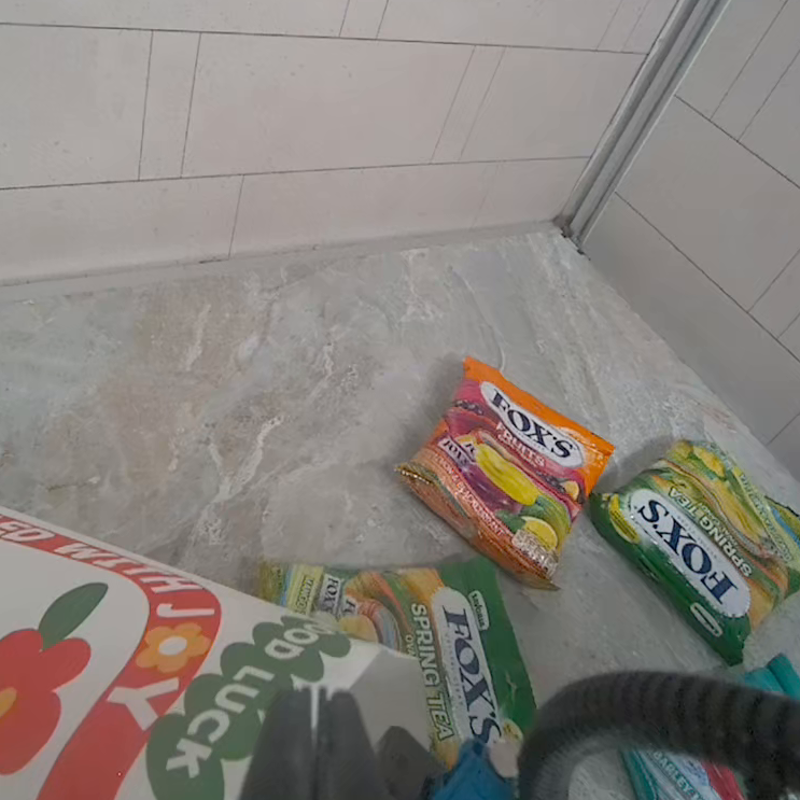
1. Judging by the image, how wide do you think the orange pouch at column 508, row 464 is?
119 mm
